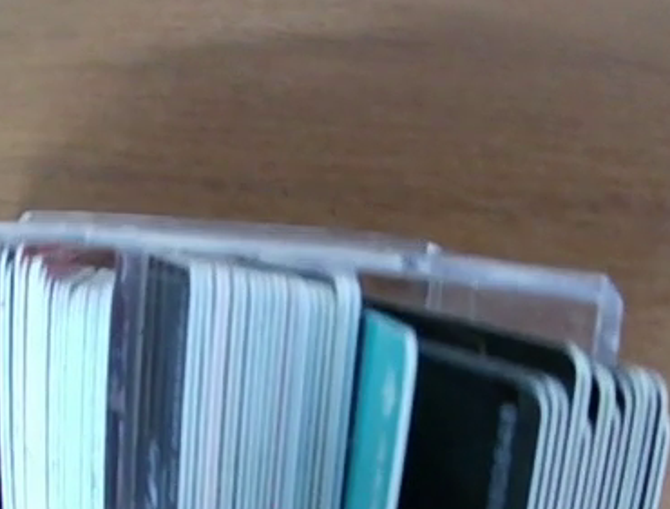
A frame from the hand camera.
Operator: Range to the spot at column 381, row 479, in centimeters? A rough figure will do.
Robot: 8 centimeters
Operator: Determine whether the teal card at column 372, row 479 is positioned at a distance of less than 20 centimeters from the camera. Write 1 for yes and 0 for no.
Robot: 1
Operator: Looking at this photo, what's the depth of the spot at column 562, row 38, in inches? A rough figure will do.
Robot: 6 inches
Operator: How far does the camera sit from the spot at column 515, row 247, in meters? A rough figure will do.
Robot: 0.15 meters
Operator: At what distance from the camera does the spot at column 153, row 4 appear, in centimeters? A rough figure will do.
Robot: 16 centimeters
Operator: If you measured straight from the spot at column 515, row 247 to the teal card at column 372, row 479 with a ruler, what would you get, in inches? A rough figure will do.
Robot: 3 inches
